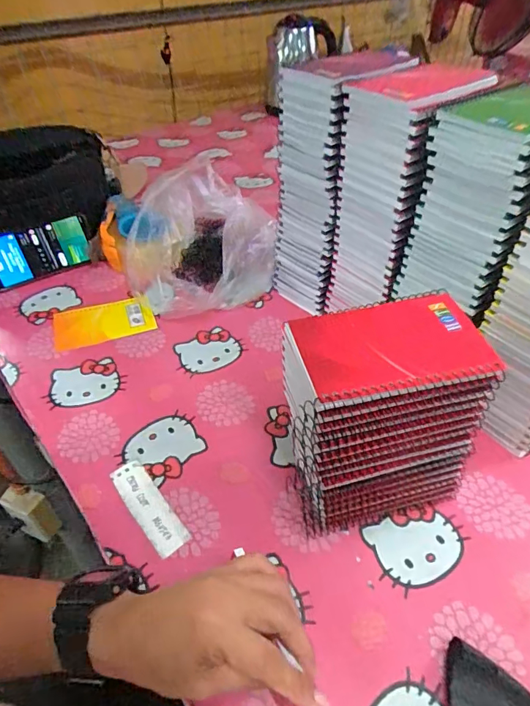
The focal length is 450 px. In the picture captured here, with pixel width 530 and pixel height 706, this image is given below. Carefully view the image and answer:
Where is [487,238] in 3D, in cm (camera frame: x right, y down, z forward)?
(19.0, -9.8, 38.5)

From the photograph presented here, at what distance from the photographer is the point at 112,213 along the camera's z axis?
725 millimetres

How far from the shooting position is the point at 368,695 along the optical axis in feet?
1.064

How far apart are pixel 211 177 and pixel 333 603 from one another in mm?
658

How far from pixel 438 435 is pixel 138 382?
0.349 m

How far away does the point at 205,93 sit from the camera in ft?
4.877

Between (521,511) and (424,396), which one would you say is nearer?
(424,396)

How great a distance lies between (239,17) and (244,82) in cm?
22.8

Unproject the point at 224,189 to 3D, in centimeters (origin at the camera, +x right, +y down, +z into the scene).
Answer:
(-7.0, -28.7, 79.2)

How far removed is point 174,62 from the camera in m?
1.372

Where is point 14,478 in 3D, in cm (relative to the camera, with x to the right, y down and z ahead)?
(-46.1, 23.2, 83.2)

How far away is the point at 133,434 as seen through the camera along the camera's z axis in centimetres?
48.8

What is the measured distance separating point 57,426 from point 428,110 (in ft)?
1.588

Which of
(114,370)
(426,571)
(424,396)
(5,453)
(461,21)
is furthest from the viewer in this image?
(461,21)

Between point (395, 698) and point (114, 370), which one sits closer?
point (395, 698)

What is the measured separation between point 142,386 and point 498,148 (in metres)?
0.425

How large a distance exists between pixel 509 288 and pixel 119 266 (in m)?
0.557

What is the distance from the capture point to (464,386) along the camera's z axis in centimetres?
30.8

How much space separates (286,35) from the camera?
1161 mm

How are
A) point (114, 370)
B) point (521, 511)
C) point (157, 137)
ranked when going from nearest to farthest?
point (521, 511), point (114, 370), point (157, 137)

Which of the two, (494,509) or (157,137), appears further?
(157,137)

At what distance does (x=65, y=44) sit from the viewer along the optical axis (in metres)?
1.090

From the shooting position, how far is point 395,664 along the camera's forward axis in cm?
33.7
